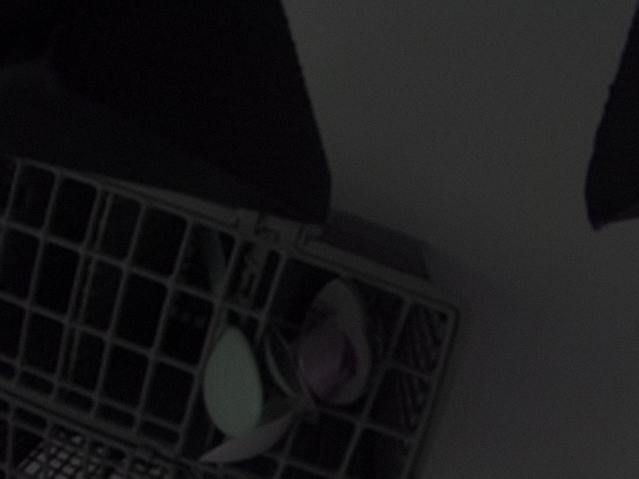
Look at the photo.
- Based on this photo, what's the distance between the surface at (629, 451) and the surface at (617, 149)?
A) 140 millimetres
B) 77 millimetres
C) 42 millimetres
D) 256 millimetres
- D
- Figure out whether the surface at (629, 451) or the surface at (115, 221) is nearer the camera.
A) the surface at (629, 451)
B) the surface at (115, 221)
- B
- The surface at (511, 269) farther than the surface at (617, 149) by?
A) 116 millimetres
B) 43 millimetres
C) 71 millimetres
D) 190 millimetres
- D
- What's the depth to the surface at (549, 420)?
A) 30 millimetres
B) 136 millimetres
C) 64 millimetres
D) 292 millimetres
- D
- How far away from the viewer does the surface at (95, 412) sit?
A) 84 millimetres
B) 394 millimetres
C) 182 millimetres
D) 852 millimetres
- C
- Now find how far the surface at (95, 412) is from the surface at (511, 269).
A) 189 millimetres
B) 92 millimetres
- A
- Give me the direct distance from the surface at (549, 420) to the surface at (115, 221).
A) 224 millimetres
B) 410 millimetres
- A
